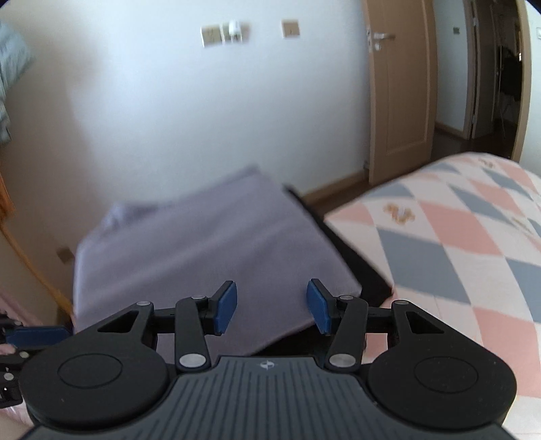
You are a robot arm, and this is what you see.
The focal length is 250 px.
Of pixel [77, 281] and pixel [82, 183], the lower depth value goes to pixel [77, 281].
The vector from pixel [447, 297] to pixel [77, 281] has a length of 472 millimeters.
The depth at pixel [218, 286] is 167 millimeters.
